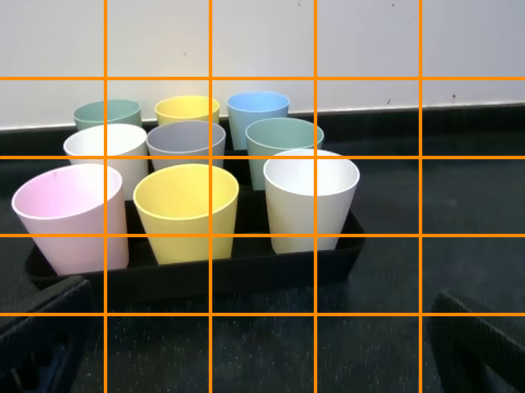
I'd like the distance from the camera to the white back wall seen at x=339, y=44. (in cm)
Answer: ~45.6 cm.
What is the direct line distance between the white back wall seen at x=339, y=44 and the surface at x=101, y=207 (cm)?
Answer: ~36.2 cm.
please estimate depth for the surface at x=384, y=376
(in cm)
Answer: ~23.2 cm.
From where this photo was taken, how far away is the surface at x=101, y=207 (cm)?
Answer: ~24.0 cm.
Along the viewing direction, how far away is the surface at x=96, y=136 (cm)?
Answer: ~34.7 cm.
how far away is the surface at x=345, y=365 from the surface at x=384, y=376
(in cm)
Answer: ~2.5 cm.
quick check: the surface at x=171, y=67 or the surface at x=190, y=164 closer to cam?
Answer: The surface at x=190, y=164.
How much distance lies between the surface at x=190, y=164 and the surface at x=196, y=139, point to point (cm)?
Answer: ~7.8 cm.
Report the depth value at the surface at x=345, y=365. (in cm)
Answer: ~23.7 cm.
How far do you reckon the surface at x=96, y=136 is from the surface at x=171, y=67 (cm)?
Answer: ~14.3 cm.
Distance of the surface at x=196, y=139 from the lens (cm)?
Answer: ~36.0 cm.
